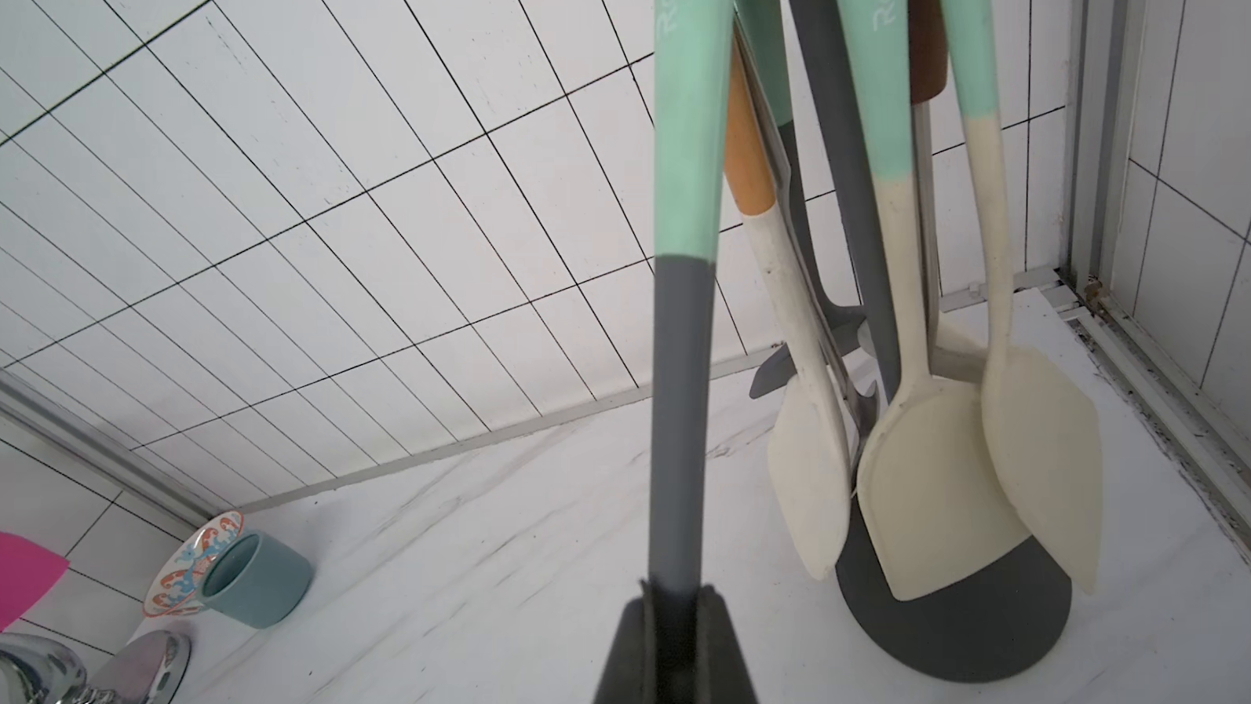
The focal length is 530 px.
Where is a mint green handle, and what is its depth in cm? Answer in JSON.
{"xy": [701, 112], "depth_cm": 7.2}
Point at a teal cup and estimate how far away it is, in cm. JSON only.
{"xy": [256, 583], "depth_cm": 54.3}
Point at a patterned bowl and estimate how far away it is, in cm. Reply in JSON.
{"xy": [183, 573], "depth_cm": 63.1}
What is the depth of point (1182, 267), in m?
0.389
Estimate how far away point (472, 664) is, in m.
0.444
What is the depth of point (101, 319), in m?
0.592
